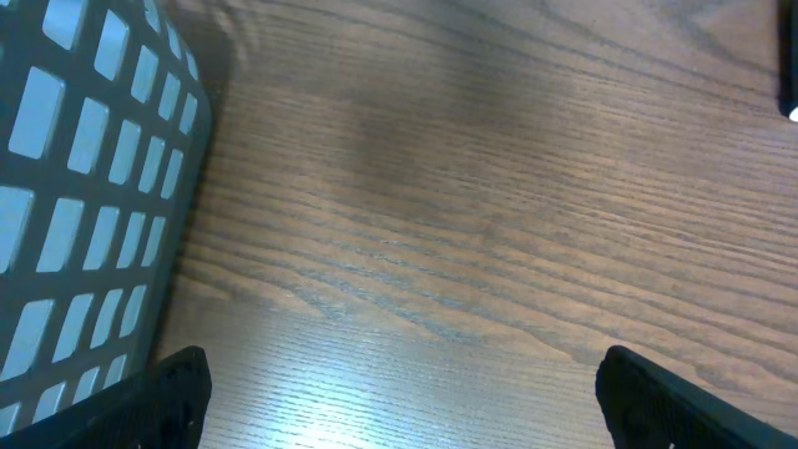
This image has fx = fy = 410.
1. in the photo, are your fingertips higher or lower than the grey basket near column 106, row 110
lower
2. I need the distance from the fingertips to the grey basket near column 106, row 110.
14.4 cm
